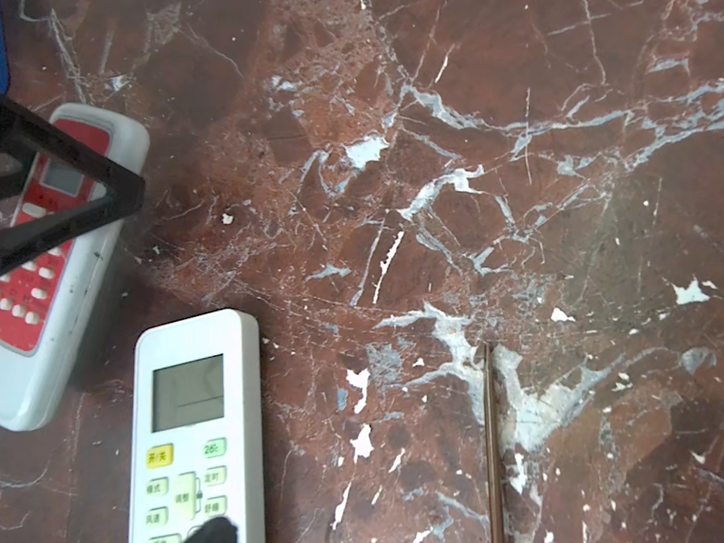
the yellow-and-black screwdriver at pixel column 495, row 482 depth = 18.5 centimetres
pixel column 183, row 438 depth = 24.1 centimetres
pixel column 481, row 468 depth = 19.6 centimetres
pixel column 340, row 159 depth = 25.8 centimetres
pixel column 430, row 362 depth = 21.4 centimetres
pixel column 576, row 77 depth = 21.0 centimetres
